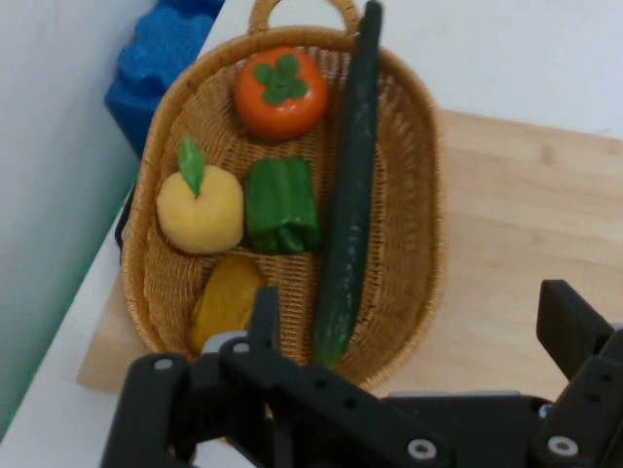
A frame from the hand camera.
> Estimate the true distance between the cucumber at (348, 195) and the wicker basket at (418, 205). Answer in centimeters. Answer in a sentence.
A straight line from the cucumber at (348, 195) to the wicker basket at (418, 205) would be 7 centimeters long.
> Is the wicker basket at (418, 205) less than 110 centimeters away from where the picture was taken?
Yes
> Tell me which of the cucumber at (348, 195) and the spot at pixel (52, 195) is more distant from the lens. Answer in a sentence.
Seen from the camera, of the cucumber at (348, 195) and the spot at pixel (52, 195) the further one is the spot at pixel (52, 195).
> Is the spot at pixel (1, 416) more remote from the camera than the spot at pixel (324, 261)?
Yes
